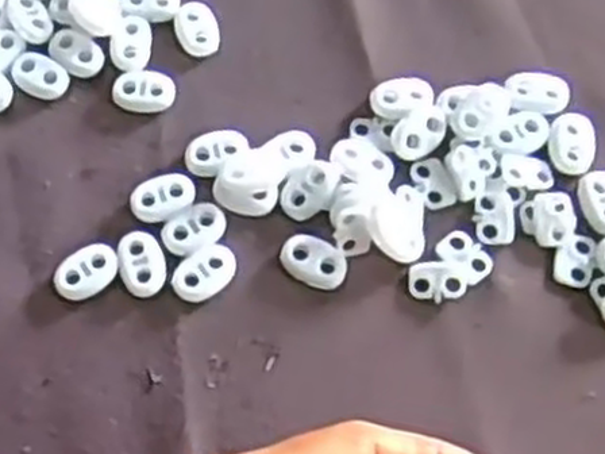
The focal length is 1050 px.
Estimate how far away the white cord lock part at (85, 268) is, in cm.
35.5
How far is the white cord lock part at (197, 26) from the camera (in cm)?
39.5
